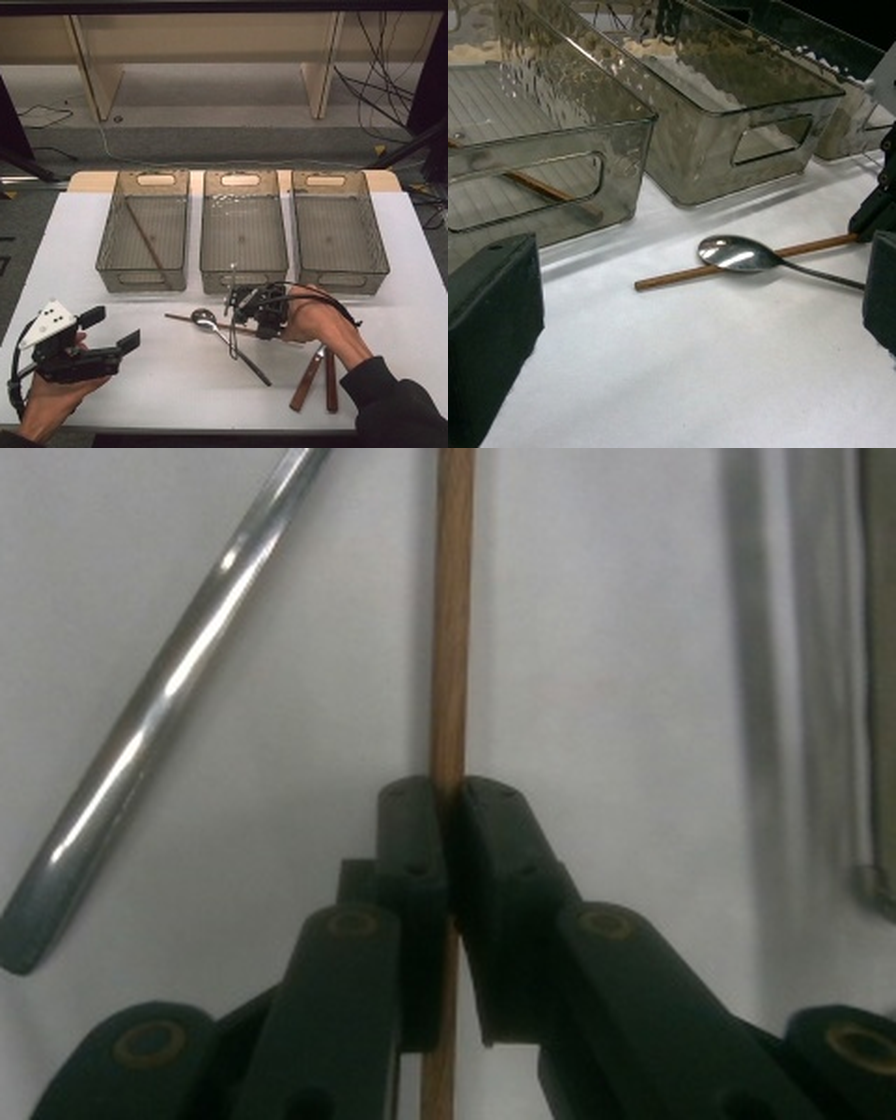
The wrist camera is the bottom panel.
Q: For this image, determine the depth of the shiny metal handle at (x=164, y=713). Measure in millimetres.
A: Looks like 104 mm.
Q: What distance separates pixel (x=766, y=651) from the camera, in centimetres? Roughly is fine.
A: It's about 12 cm away.
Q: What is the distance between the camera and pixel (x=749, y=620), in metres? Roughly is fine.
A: Around 0.12 m.
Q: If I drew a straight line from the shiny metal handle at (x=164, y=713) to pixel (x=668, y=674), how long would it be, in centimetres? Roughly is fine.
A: That's roughly 9 cm.
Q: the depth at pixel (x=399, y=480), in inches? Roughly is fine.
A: Approximately 4 in.
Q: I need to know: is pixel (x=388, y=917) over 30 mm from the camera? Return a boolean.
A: True
